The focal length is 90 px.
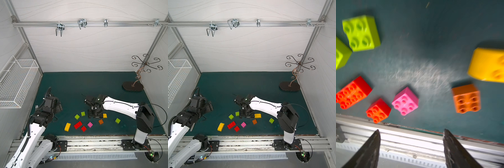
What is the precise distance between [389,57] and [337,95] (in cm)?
11.5

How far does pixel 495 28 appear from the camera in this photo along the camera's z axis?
0.120 metres

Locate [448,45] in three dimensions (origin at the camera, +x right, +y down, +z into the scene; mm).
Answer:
(37, -47, 129)

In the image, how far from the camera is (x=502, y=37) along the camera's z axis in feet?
0.407

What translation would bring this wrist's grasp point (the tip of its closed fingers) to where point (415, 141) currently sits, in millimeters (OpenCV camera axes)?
(1, 78, 134)

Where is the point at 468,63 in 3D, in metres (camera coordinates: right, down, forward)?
(0.066, -0.026, 0.140)

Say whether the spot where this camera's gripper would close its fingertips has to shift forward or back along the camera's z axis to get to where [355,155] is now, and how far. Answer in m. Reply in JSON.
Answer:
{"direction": "back", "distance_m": 0.035}

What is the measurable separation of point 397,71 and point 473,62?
107 millimetres

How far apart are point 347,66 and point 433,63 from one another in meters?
0.143

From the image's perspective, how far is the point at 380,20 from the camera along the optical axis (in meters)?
0.116

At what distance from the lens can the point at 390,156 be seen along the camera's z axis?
273mm

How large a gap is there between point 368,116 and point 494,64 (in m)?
0.203

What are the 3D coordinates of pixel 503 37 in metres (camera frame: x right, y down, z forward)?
(0.097, -0.051, 0.124)

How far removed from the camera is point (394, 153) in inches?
10.33

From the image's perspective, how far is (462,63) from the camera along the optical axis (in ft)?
0.460

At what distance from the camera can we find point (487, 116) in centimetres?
18.2

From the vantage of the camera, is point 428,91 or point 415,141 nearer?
point 428,91

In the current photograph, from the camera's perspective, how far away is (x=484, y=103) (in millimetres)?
170

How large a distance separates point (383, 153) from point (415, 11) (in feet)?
1.088

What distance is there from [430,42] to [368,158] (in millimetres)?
130

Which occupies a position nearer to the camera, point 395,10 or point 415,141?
point 395,10

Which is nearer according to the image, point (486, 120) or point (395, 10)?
point (395, 10)

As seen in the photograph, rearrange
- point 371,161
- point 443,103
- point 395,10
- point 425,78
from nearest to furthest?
point 371,161
point 395,10
point 425,78
point 443,103

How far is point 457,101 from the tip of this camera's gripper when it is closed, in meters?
0.086

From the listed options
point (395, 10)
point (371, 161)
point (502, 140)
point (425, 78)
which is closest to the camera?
point (371, 161)

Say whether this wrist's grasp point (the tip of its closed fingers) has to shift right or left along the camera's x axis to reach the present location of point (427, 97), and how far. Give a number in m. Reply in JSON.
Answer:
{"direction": "right", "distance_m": 0.024}

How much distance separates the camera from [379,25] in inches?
4.65
